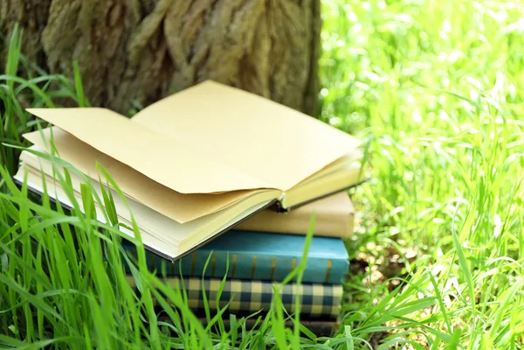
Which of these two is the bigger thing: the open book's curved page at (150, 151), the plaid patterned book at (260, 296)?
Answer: open book's curved page
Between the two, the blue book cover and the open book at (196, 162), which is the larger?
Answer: open book
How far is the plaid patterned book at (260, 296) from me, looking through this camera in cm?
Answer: 90.3
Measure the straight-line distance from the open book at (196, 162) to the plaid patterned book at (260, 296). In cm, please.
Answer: 13.5
